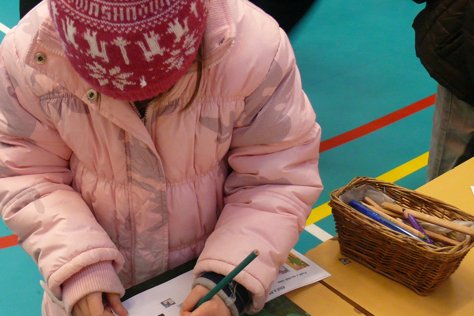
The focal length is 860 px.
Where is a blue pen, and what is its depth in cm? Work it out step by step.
Location: (380, 218)
Edge pixels: (349, 202), (422, 241)
Apparent span = √((422 − 349)² + (241 − 202)²) = 83 px
Real span ≈ 12.2 cm
Distance = focal length × real span ÷ apparent span = 860 × 12.2 ÷ 83 = 126.4 cm
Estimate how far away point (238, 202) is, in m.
1.270
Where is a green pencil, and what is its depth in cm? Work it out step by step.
Location: (227, 278)
Edge pixels: (193, 310), (258, 251)
Apparent span = √((258 − 193)² + (310 − 251)²) = 88 px
Real span ≈ 11.6 cm
Distance = focal length × real span ÷ apparent span = 860 × 11.6 ÷ 88 = 113.4 cm
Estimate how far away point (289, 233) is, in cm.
123.3
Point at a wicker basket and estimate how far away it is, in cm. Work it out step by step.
Location: (399, 245)
Edge pixels: (331, 206), (459, 262)
Apparent span = √((459 − 331)² + (262 − 206)²) = 140 px
Real span ≈ 20.2 cm
Distance = focal length × real span ÷ apparent span = 860 × 20.2 ÷ 140 = 124.1 cm
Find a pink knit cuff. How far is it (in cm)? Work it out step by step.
Location: (91, 283)
Edge pixels: (63, 295), (115, 272)
Apparent span = √((115 − 63)² + (295 − 272)²) = 57 px
Real span ≈ 8.1 cm
Distance = focal length × real span ÷ apparent span = 860 × 8.1 ÷ 57 = 122.2 cm
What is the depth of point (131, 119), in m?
1.166
